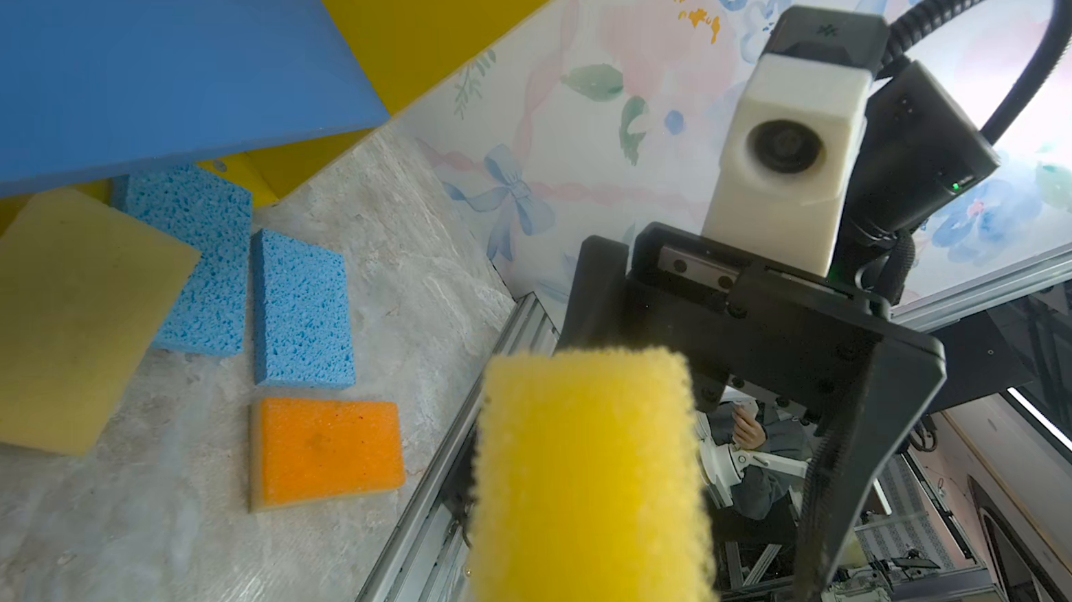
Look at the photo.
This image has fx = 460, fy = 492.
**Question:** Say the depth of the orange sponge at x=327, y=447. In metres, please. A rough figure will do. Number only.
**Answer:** 0.34

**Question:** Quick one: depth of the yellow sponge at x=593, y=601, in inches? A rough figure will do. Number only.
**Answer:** 2

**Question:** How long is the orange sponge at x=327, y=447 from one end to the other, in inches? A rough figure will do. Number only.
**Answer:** 4

